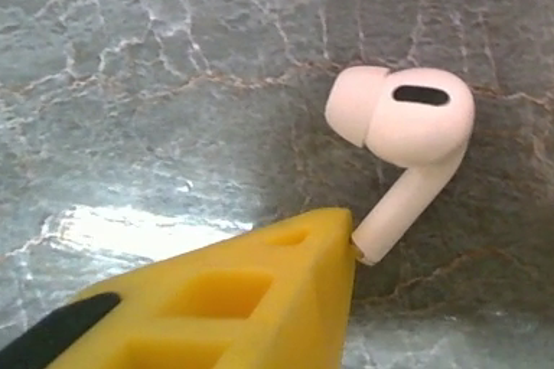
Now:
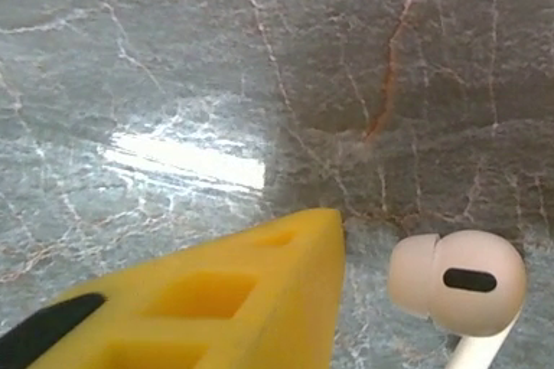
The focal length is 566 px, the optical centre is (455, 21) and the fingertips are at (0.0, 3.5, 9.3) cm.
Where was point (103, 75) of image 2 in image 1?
out of view
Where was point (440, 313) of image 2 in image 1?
[383, 136]
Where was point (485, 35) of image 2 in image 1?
out of view
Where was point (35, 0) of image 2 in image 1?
out of view
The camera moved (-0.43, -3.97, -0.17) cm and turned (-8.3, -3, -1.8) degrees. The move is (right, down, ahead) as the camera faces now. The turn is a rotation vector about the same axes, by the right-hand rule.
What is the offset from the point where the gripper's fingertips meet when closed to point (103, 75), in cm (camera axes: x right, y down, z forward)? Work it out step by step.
Match in image 1: out of view, so can't triangulate
Estimated depth ≈ 9.0 cm
Right of the camera = (x − centre x) × depth ÷ focal length = (103 − 455) × 9.0 ÷ 566 = -5.6 cm
Down from the camera = (y − centre y) × depth ÷ focal length = (75 − 21) × 9.0 ÷ 566 = 0.9 cm
From the fingertips = (right, down, depth) − fingertips = (-5.6, 0.9, 9.0) − (0.0, 3.5, 9.3) = (-5.6, -2.6, -0.3) cm
Between the fingers? no
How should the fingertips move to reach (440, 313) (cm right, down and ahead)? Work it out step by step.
Match in image 1: (383, 136)
Lens distortion: small
Without the rotation = (383, 136) rotated by (8.3, 3, 1.8) degrees = (412, 50)
Parallax in y = 50 − 313 = -263 px
Pixels from centre = 50 − 21 = 29 px
Depth = (focal length × move down − pixels from centre × move ahead) ÷ parallax = (566 × (-3.97) − 29 × (-0.17)) ÷ (-263) = (-2247.02 − (-4.93)) ÷ (-263) = -2242.09 ÷ (-263) = 8.5 cm
Right of the camera = (x − centre x) × depth ÷ focal length = (440 − 455) × 8.5 ÷ 566 = -0.2 cm
Down from the camera = (y − centre y) × depth ÷ focal length = (313 − 21) × 8.5 ÷ 566 = 4.4 cm
From the fingertips = (right, down, depth) − fingertips = (-0.2, 4.4, 8.5) − (0.0, 3.5, 9.3) = (-0.2, 0.9, -0.8) cm
Between the fingers? yes
